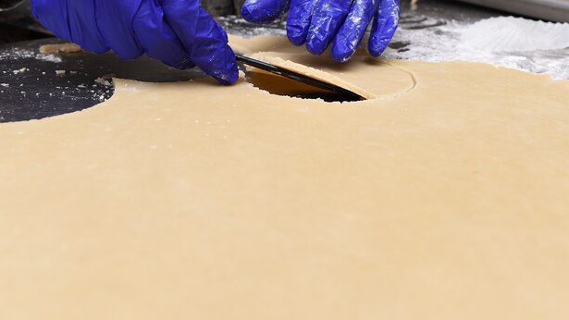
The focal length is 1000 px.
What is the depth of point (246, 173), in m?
0.57
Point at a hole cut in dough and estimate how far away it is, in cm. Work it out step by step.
Pixel: (323, 69)
Endpoints: (230, 43), (414, 84)
Span in the image = √((414 − 230)² + (84 − 43)²) = 189 px
Real span ≈ 13.9 cm
Distance = focal length × real span / span in the image = 1000 × 13.9 / 189 = 73.5 cm
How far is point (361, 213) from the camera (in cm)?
54.4
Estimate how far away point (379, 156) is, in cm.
59.9
